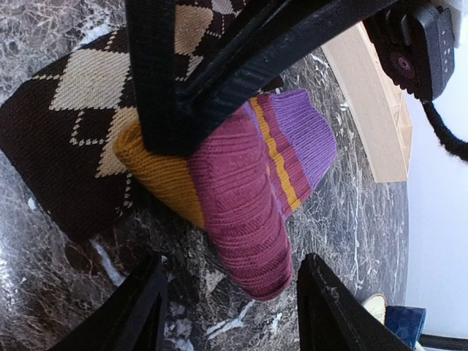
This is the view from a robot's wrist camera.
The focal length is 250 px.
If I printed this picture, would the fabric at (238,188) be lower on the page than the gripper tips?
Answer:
No.
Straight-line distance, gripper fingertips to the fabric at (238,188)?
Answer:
Around 2.6 cm.
